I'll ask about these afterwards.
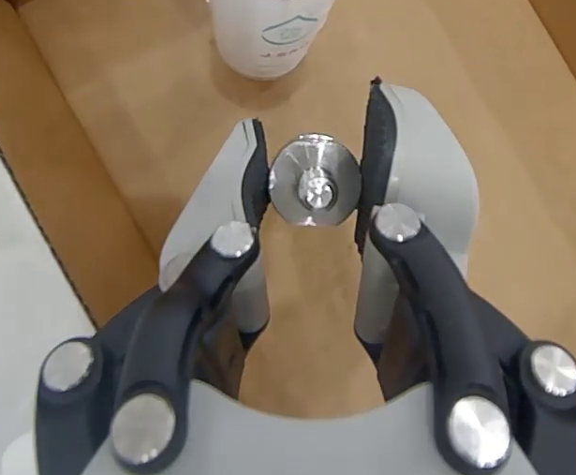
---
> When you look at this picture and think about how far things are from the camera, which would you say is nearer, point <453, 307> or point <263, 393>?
Closer: point <453, 307>
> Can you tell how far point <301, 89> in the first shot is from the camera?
7.1 inches from the camera.
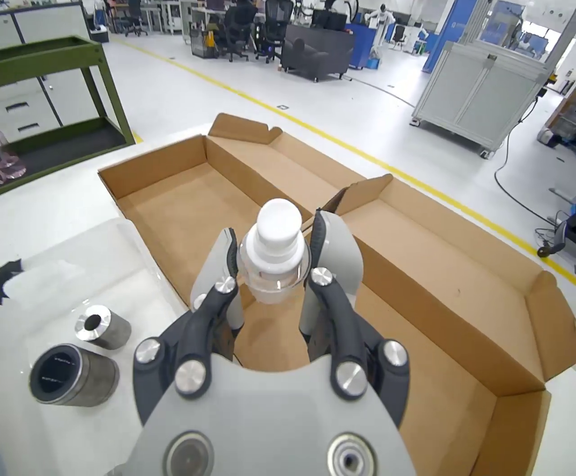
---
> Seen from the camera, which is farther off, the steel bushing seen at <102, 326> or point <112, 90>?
Point <112, 90> is farther.
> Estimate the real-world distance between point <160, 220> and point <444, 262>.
They're about 18.9 inches apart.
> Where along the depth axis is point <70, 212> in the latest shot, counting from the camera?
Maybe 15.0 inches.
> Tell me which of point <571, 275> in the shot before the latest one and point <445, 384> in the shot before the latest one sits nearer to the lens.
Point <445, 384> in the shot before the latest one is the nearer one.
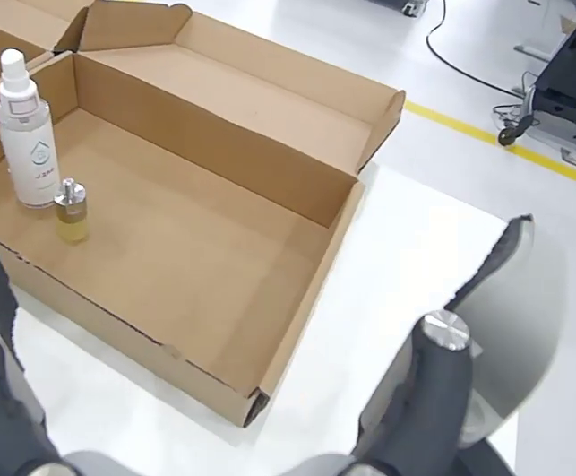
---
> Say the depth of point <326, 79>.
22.2 inches.
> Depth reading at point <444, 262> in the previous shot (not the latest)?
About 12.9 inches.
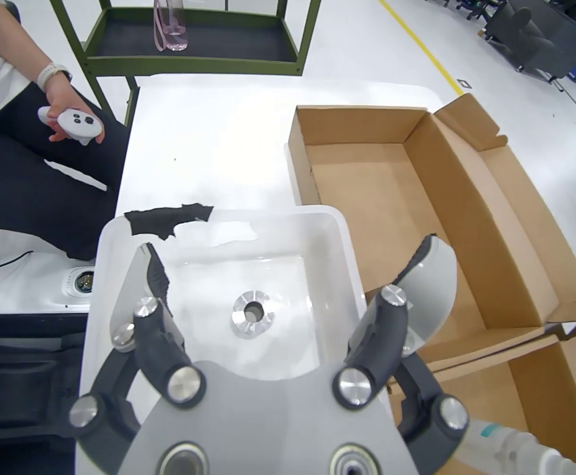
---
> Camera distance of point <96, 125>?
I'd say 15.4 inches.
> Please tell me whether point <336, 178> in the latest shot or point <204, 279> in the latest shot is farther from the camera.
Point <336, 178> in the latest shot, by depth.
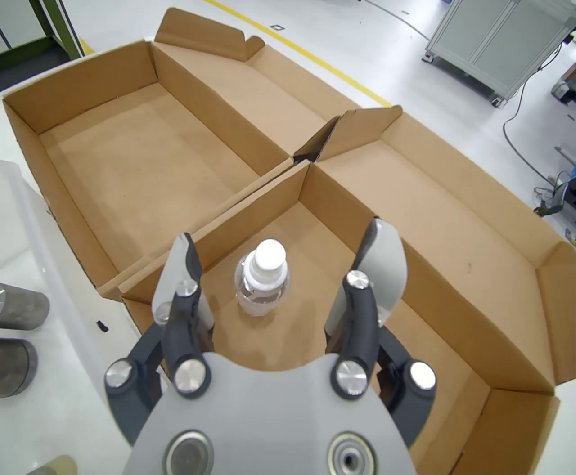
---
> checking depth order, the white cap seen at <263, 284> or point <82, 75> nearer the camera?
I'd say the white cap seen at <263, 284>.
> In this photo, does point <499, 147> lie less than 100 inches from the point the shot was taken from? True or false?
True.
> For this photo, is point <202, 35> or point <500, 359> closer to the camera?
The nearer one is point <500, 359>.
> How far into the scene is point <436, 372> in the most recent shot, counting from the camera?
Point <436, 372> in the most recent shot sits about 8.3 inches away.
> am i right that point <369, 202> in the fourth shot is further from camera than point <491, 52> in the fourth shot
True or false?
False.
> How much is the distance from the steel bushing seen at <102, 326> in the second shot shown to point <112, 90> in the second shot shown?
31.4 inches or so.
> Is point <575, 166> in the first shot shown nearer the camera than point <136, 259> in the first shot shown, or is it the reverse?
Point <136, 259> in the first shot shown, it seems.
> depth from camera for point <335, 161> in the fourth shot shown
Maybe 13.7 inches.
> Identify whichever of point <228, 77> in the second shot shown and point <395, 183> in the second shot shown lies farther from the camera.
I think point <228, 77> in the second shot shown.
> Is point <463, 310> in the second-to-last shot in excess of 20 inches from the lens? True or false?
False.
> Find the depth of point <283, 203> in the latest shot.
Approximately 10.0 inches.
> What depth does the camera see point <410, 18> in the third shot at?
About 97.8 inches from the camera.
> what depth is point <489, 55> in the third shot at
Roughly 92.9 inches.
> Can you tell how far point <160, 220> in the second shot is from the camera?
About 14.9 inches from the camera.
